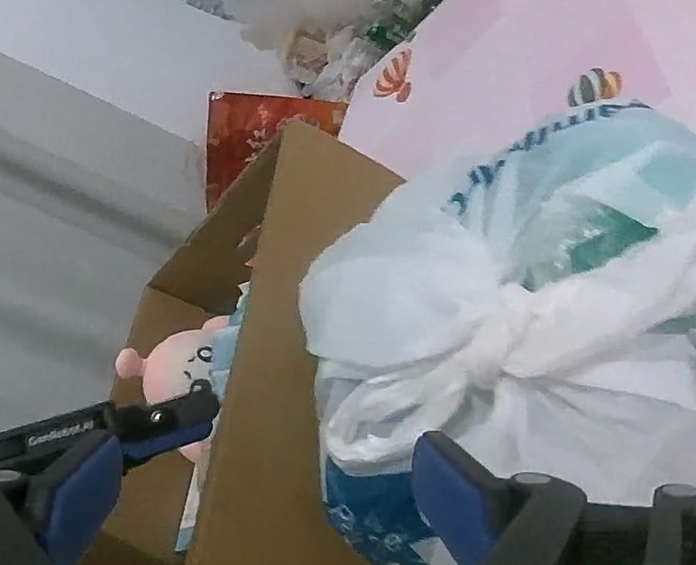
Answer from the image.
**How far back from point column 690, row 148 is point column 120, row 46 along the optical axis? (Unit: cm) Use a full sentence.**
The distance from the camera to point column 120, row 46 exceeds that to point column 690, row 148 by 144.6cm.

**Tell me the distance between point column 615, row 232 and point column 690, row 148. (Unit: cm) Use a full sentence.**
Measured point to point, point column 615, row 232 and point column 690, row 148 are 4.8cm apart.

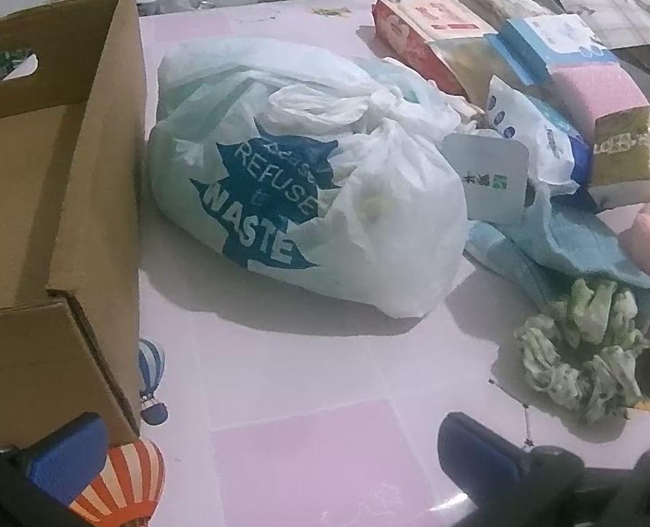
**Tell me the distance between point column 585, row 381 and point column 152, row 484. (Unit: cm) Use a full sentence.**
Measured point to point, point column 585, row 381 and point column 152, row 484 are 21.3cm apart.

